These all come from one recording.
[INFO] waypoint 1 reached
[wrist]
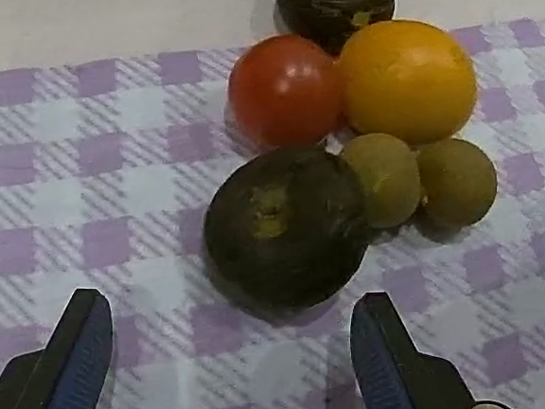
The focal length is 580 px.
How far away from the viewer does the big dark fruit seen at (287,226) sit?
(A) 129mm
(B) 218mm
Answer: (A) 129mm
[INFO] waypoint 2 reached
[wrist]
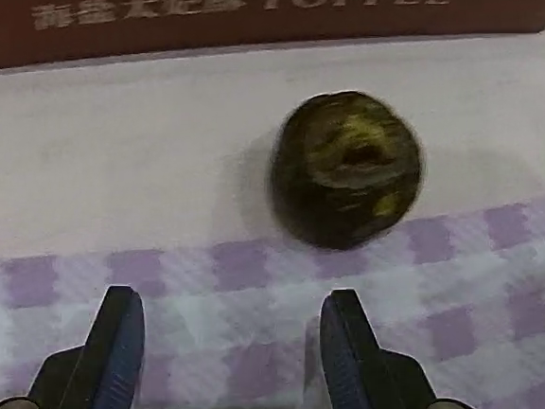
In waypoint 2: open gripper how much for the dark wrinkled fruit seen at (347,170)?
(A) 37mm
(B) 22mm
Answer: (A) 37mm
